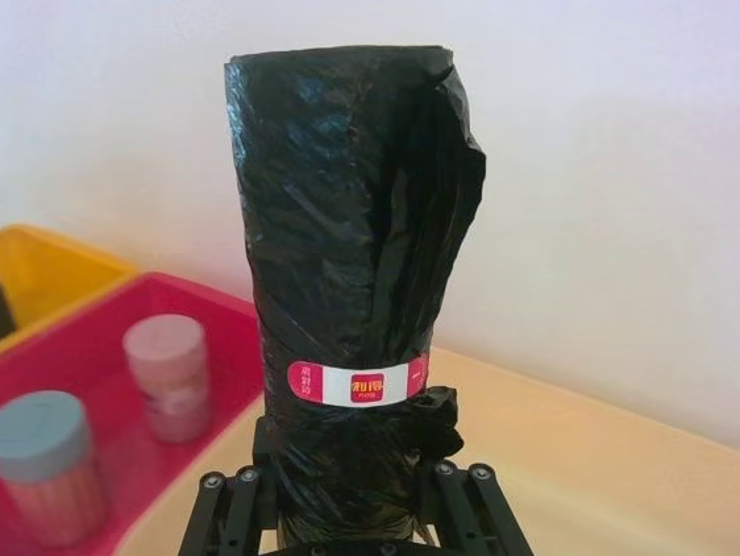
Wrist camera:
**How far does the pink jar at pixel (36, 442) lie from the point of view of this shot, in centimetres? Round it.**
About 27 centimetres.

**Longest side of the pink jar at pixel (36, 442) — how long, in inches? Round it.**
About 4 inches.

